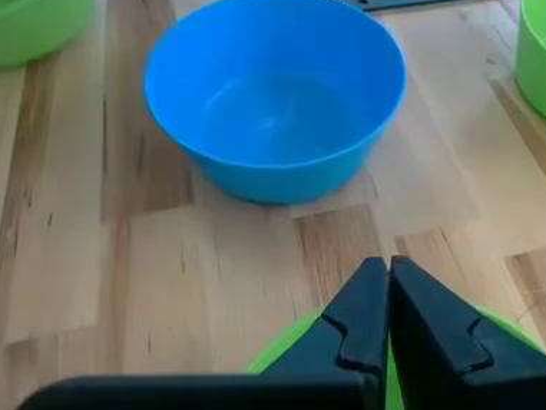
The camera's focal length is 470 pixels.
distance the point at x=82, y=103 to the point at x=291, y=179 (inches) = 5.8
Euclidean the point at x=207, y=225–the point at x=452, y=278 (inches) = 4.6
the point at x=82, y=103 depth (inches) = 11.0
